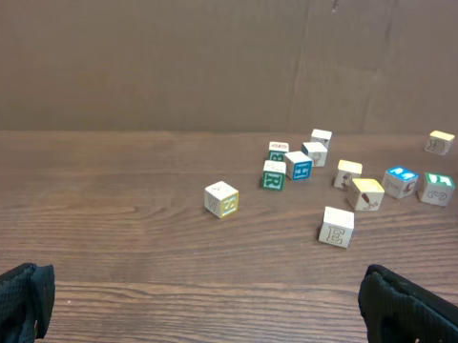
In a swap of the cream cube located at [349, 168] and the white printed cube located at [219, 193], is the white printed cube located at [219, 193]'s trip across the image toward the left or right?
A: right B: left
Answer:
A
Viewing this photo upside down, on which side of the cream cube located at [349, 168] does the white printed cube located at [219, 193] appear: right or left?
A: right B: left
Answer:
A
